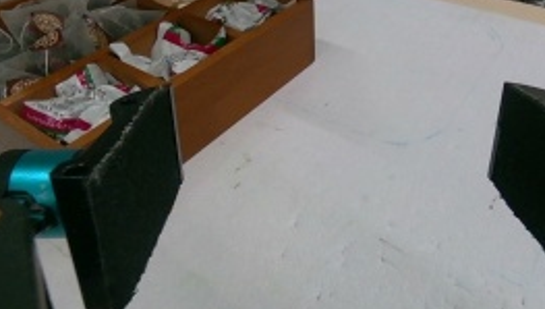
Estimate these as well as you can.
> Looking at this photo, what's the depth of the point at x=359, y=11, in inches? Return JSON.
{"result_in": 15.6}
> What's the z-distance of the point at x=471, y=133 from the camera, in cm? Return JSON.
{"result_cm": 26.4}
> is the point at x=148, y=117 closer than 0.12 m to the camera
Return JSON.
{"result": true}
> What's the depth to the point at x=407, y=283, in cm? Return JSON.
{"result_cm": 19.7}
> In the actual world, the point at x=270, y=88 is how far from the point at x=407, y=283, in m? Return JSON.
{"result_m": 0.161}
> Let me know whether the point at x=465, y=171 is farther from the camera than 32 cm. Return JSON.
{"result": false}
